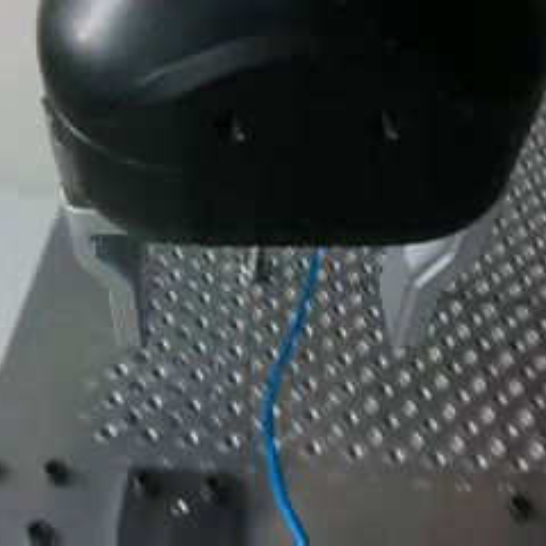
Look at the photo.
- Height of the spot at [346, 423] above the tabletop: 0 inches
